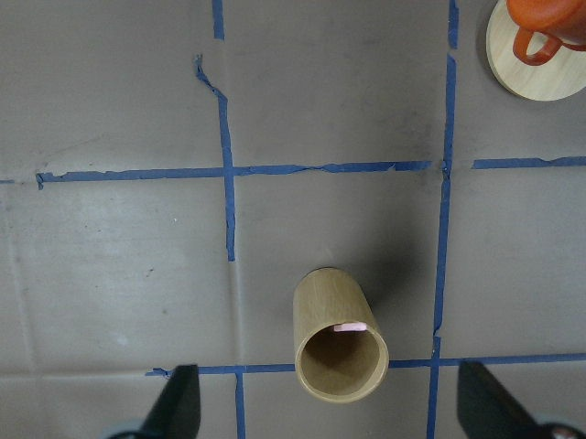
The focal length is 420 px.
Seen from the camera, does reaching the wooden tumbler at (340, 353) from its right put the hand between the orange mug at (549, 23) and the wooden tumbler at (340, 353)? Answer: yes
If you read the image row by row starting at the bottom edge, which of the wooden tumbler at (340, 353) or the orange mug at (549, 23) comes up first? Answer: the wooden tumbler
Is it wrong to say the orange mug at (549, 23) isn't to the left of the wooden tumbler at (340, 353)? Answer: no
